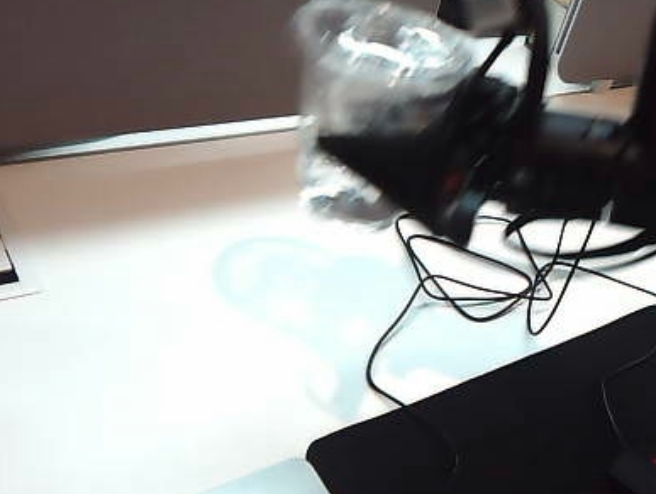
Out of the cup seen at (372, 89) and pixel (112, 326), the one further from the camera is pixel (112, 326).
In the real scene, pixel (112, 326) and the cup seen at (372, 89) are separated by 26 cm, point to point.
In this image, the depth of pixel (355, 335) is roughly 57 cm.
